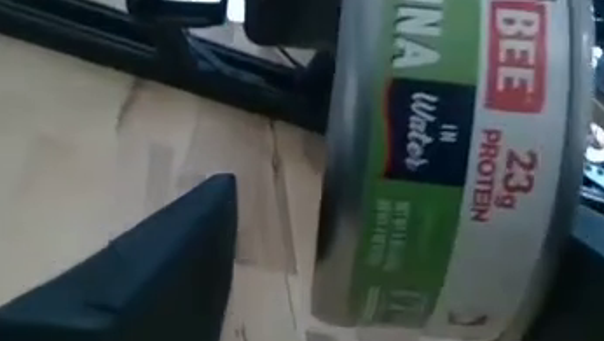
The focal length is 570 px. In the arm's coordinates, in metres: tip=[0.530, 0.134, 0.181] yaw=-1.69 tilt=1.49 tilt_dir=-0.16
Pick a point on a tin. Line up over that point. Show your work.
Tin: pixel (454, 116)
Going straight down, the gripper lands at: (370, 194)
Gap right in the picture ≈ -0.006 m (as if seen from straight overhead; perspective puts the point's pixel right of the landing spot)
Gap up in the picture ≈ -0.026 m (as if seen from straight overhead; perspective puts the point's pixel above the landing spot)
Picture right, in the arm's axes = (cos(yaw), sin(yaw)) = (cos(-1.69), sin(-1.69)) = (-0.119, -0.993)
Picture up, in the arm's axes = (-sin(yaw), cos(yaw)) = (0.993, -0.119)
Move = gap right · picture right + gap up · picture up = -0.006 · (-0.119, -0.993) + (-0.026) · (0.993, -0.119) = (-0.025, 0.009) m
New position = tip + move = (0.530, 0.134) + (-0.025, 0.009) = (0.505, 0.143) m
Length of the move = √((-0.025)² + 0.009²) = 0.027 m
Already lined up (within 0.02 m)? 0.027 ≥ 0.02, so no
